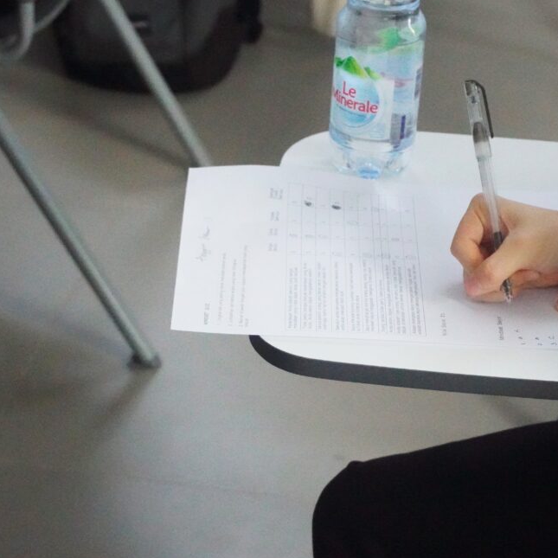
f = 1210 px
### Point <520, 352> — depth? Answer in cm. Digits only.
68.9

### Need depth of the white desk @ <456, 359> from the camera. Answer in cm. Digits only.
68.5

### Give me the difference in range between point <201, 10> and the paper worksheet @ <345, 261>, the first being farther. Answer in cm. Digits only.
88.4

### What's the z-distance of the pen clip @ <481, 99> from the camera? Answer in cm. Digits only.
74.3

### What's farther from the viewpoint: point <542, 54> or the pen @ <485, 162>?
point <542, 54>

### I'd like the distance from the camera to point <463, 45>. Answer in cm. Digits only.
180.7

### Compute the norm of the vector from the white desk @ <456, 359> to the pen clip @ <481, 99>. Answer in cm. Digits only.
16.7

